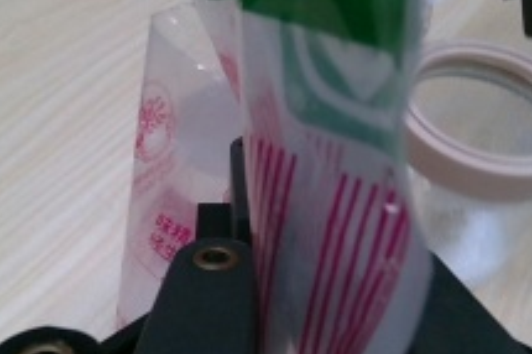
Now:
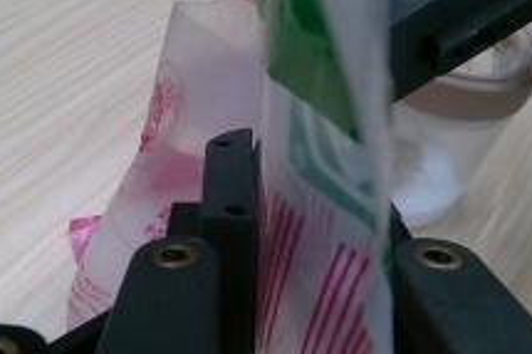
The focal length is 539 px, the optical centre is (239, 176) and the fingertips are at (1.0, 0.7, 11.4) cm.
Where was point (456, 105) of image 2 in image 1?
[495, 188]
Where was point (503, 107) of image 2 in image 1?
out of view
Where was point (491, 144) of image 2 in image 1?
out of view
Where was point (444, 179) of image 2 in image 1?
[489, 241]
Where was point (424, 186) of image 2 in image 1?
[470, 247]
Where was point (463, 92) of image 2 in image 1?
[501, 177]
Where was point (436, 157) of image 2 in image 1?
[481, 221]
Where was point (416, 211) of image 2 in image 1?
[464, 272]
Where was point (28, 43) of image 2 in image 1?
[63, 113]
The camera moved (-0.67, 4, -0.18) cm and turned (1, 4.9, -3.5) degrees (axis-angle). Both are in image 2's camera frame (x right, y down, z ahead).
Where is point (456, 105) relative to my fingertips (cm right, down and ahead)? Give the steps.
Match in image 1: (495, 188)
Lens distortion: small
With the camera's turn undone = (495, 188) rotated by (-1, -4.9, 3.5) degrees = (439, 211)
Disparity in y = 211 - 105 = 106 px
Pixels from centre = 211 - 176 = 35 px
Depth = (focal length * move down - pixels from centre * move ahead) / disparity = (539 * 4 - 35 * (-0.18)) / 106 = (2156 - (-6.3)) / 106 = 2162.3 / 106 = 20.4 cm
Right of the camera = (x - centre x) * depth / focal length = (456 - 239) * 20.4 / 539 = 8.2 cm
Down from the camera = (y - centre y) * depth / focal length = (105 - 176) * 20.4 / 539 = -2.7 cm
Offset = (right, down, depth) - fingertips = (8.2, -2.7, 20.4) - (1.0, 0.7, 11.4) = (7.2, -3.4, 9.0) cm
Between the fingers? no
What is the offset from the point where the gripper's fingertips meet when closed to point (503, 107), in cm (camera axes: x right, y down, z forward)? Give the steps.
Match in image 1: out of view, so can't triangulate
Estimated depth ≈ 20.6 cm
Right of the camera = (x - centre x) * depth / focal length = (503 - 239) * 20.6 / 539 = 10.1 cm
Down from the camera = (y - centre y) * depth / focal length = (107 - 176) * 20.6 / 539 = -2.6 cm
Offset = (right, down, depth) - fingertips = (10.1, -2.6, 20.6) - (1.0, 0.7, 11.4) = (9.1, -3.3, 9.2) cm
Between the fingers? no
